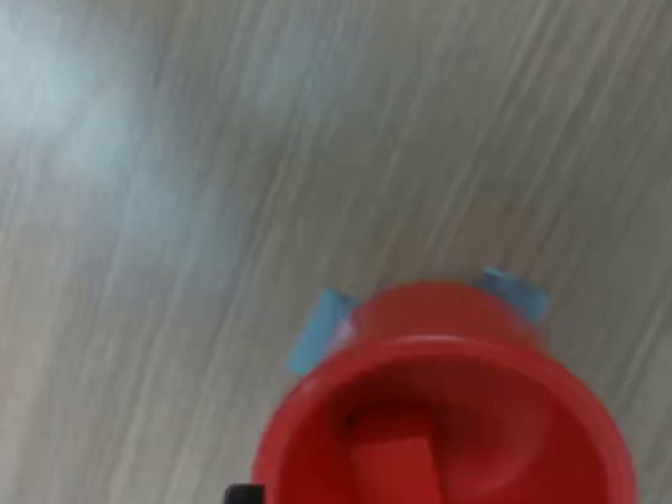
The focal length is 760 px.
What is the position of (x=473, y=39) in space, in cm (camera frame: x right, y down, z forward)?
(4.2, -6.5, 23.2)

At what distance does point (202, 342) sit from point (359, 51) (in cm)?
11.3

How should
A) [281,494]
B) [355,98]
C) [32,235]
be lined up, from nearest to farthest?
[281,494] < [355,98] < [32,235]

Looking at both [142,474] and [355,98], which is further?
[142,474]

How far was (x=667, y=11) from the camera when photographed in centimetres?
22.5

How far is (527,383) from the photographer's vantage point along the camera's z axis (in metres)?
0.249

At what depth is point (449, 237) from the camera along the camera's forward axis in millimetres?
249

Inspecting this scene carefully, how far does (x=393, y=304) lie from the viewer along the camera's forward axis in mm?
230

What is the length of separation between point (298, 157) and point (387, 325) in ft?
0.236

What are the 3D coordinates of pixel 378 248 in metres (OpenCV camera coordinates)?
(0.014, -0.001, 0.252)

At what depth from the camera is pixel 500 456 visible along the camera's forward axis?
0.260 meters

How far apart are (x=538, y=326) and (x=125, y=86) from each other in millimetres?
156

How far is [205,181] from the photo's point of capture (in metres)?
0.252

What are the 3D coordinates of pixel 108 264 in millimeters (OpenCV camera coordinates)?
(-79, 4, 264)

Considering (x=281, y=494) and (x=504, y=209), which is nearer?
(x=281, y=494)

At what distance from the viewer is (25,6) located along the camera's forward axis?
0.243 metres

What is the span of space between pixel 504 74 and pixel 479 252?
0.186ft

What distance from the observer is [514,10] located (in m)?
0.229

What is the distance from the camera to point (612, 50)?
0.751 feet

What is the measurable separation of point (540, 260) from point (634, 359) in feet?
0.148

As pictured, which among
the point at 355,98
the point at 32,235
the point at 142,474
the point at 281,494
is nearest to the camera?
the point at 281,494

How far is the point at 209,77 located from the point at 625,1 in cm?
12.7

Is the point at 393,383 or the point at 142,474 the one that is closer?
the point at 393,383
